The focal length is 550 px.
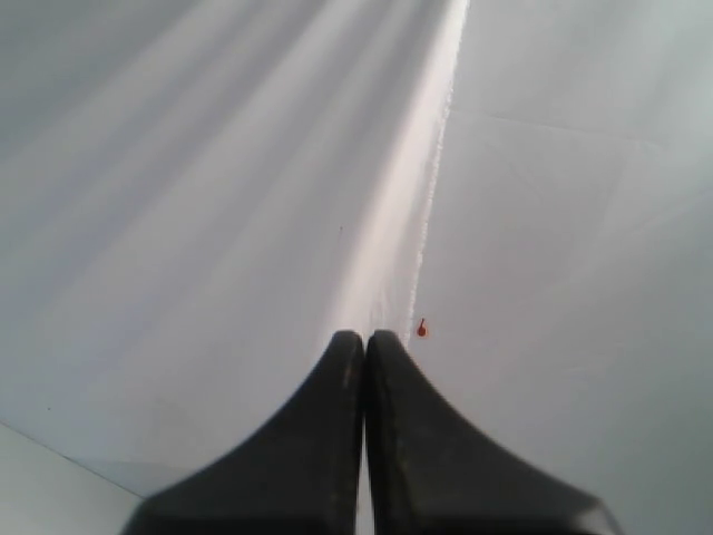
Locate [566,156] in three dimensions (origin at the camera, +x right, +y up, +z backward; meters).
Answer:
(0.258, 0.108, -0.673)

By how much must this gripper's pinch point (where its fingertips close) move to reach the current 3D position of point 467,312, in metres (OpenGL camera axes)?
(0.141, -0.052, -0.578)

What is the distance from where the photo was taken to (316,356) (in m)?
0.740

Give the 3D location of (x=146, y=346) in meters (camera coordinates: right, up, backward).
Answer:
(-0.303, -0.147, -0.803)

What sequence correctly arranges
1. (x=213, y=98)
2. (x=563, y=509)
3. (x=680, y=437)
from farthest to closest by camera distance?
(x=213, y=98)
(x=680, y=437)
(x=563, y=509)

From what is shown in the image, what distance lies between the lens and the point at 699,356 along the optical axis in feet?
2.044

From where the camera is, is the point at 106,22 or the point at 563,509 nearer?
the point at 563,509

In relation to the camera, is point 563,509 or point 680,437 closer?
point 563,509

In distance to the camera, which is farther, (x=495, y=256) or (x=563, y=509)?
(x=495, y=256)

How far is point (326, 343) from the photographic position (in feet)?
2.420

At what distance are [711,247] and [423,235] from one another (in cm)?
32.7

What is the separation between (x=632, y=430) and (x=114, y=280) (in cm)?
70.9

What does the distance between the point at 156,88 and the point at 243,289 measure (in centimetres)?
30.9

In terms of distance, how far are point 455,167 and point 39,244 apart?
625mm

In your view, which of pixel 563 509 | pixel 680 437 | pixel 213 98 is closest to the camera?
pixel 563 509

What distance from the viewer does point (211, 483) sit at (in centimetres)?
6.1

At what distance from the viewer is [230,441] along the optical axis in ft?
2.522

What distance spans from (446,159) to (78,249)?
0.550 meters

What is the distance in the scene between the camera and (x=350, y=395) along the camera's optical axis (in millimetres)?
89

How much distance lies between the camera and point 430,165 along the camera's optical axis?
2.362 ft

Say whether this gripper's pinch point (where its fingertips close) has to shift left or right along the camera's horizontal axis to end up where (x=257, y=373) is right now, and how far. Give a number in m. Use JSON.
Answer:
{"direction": "left", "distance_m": 0.136}

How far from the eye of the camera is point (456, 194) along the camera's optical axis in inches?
27.98

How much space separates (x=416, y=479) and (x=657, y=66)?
2.314 feet

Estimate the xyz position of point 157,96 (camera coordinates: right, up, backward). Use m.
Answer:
(-0.279, 0.209, -0.780)

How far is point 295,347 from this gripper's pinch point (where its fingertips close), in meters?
0.643

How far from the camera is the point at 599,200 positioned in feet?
2.175

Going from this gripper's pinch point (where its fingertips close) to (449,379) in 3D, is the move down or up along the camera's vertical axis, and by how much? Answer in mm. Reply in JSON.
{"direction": "down", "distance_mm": 137}
